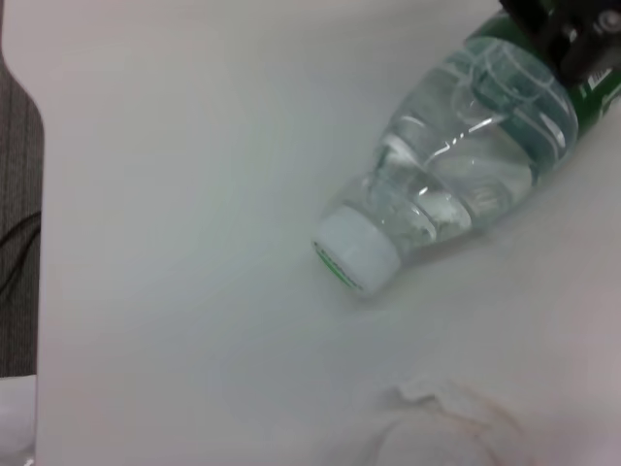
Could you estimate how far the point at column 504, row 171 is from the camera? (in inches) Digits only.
8.4
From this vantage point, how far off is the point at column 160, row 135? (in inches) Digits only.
10.9
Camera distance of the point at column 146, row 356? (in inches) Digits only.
9.3
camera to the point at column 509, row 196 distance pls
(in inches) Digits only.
8.7
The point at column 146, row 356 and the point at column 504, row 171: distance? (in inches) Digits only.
6.1
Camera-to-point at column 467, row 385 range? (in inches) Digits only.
8.8
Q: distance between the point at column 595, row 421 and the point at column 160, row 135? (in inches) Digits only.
8.6
